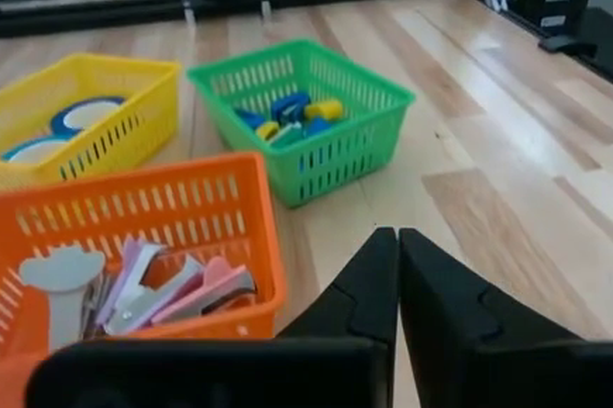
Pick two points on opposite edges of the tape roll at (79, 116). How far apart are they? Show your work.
Physical span ≈ 5.7 cm
Opposite edges: (52, 131), (113, 96)
Span in the image = √((113 − 52)² + (131 − 96)²) = 70 px
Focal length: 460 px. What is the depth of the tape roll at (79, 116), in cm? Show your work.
Distance from the camera = focal length × physical span ÷ span in the image = 460 × 5.7 ÷ 70 = 37.5 cm
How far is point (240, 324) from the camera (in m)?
0.172
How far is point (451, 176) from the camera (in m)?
0.330
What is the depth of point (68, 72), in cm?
38.6
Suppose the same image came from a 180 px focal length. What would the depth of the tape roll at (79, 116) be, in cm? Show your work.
Distance from the camera = focal length × physical span ÷ span in the image = 180 × 5.7 ÷ 70 = 14.7 cm
